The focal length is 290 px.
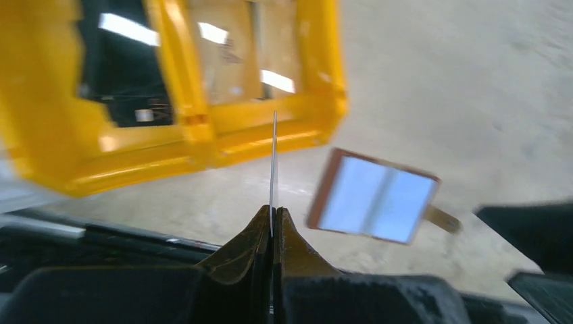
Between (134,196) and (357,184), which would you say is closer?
(134,196)

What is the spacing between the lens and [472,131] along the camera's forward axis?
0.38 m

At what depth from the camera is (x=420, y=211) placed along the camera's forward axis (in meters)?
0.40

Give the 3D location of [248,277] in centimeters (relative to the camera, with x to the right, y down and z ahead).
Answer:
(-0.9, 2.4, 6.2)

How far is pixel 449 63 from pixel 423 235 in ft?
0.77

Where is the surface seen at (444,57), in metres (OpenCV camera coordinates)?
(0.178, -0.124, 0.335)

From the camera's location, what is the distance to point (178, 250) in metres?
0.32

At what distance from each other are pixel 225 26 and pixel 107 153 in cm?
16.0

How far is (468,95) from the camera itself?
1.179 ft

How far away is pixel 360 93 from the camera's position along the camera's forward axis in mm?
322

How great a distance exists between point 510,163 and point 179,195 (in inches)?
17.73

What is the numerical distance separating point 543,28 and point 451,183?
22.0 cm

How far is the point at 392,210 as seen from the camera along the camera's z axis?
375mm

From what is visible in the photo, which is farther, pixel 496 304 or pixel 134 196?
pixel 496 304

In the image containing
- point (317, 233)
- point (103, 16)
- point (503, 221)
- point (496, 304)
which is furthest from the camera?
point (496, 304)

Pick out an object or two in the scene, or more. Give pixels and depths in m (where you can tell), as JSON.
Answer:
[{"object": "card", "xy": [273, 162]}, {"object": "tray", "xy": [168, 146], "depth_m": 0.272}]

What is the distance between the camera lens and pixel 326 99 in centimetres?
25.2

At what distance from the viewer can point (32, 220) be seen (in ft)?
0.90
